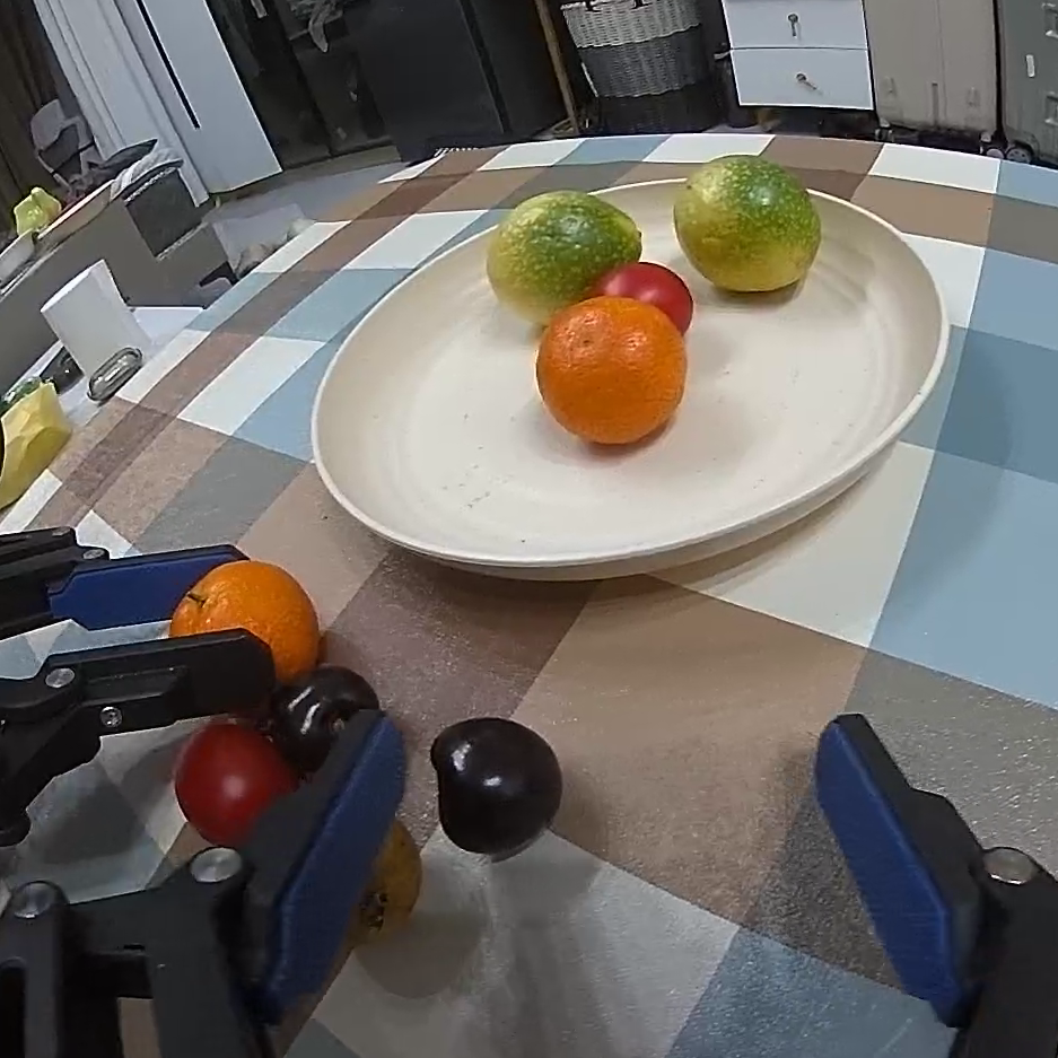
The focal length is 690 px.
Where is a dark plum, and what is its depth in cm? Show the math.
Location: (495, 786)
Opposite edges: (437, 797), (563, 778)
Apparent size = sqrt((563 - 437)^2 + (797 - 778)^2) = 127 px
Actual size ≈ 2.6 cm
Depth = focal length * actual size / apparent size = 690 * 2.6 / 127 = 14.1 cm
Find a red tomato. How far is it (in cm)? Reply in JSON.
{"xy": [233, 780], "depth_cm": 12.3}
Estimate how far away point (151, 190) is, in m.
1.359
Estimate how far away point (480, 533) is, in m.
0.198
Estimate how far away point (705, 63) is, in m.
1.627
